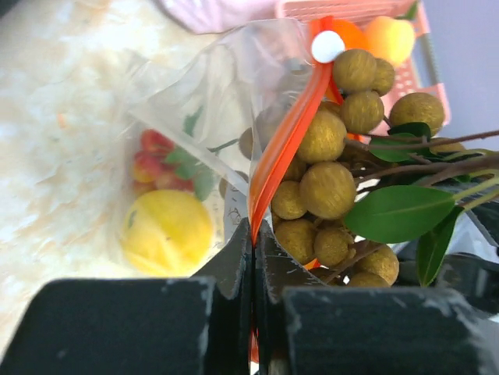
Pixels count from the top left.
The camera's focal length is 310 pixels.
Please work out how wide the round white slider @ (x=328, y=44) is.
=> 1.6 centimeters.
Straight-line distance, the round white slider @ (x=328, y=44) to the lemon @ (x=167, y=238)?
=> 23.0 centimeters.
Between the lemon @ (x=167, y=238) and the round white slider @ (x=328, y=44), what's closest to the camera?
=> The round white slider.
